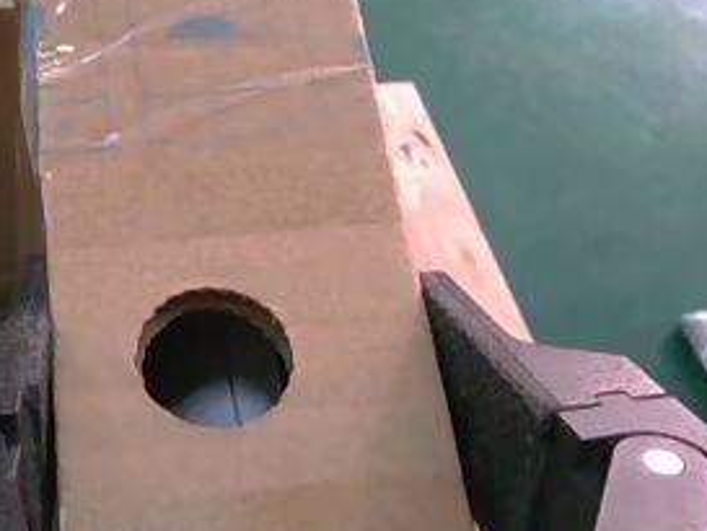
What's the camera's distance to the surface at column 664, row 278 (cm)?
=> Approx. 205.2 centimeters.
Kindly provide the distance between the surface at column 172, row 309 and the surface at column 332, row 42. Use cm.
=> Approx. 4.9 centimeters.
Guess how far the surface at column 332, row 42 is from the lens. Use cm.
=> Approx. 16.7 centimeters.
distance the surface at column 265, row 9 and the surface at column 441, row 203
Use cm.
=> Approx. 127.3 centimeters.
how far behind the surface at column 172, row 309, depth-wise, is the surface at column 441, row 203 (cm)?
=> Approx. 129.2 centimeters.
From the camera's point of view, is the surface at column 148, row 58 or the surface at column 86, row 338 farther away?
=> The surface at column 148, row 58.
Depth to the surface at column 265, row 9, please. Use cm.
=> Approx. 16.7 centimeters.
